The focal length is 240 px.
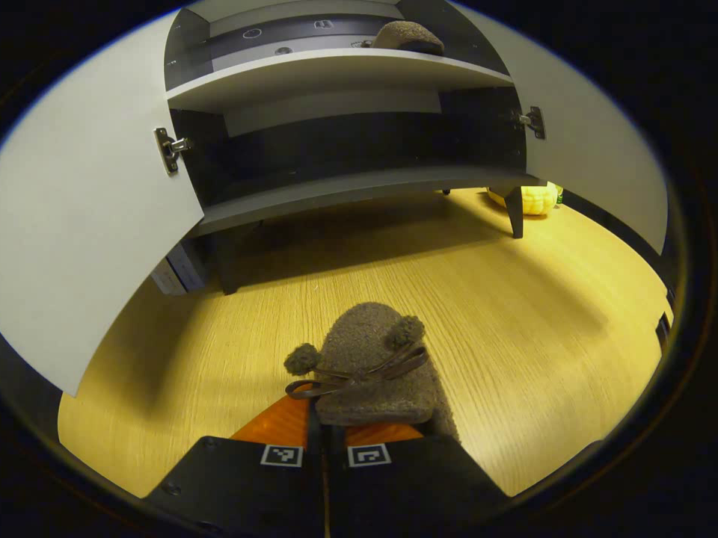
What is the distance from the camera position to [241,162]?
41.8cm

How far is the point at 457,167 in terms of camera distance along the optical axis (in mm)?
298

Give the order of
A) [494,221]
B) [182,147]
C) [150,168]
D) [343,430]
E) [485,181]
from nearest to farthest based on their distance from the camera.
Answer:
[343,430]
[150,168]
[182,147]
[485,181]
[494,221]

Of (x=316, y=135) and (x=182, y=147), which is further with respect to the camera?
(x=316, y=135)

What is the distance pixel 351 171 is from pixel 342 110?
24.4 centimetres

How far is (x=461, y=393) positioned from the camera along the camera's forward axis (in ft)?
0.519

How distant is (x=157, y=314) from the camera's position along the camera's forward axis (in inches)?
10.52

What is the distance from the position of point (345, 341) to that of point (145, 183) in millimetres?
213

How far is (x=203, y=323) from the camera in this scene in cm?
25.1

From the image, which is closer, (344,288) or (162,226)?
(162,226)

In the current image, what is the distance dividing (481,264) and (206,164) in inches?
16.87

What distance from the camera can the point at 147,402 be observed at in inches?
5.55

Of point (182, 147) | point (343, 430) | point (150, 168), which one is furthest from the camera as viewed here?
point (182, 147)

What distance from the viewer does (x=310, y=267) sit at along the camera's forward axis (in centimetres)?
33.0

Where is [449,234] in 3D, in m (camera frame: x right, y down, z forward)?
(0.148, -0.063, 0.367)

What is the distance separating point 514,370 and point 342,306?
19.8 centimetres

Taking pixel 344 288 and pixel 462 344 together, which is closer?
pixel 462 344

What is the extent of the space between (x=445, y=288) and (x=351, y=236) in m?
0.188

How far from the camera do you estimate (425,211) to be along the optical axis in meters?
0.446

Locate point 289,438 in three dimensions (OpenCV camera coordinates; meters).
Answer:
(-0.025, 0.080, 0.073)

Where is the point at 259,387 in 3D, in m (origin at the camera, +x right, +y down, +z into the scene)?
(-0.085, 0.122, 0.177)

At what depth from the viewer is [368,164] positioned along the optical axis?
341 mm

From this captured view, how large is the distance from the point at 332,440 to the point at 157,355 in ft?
0.902
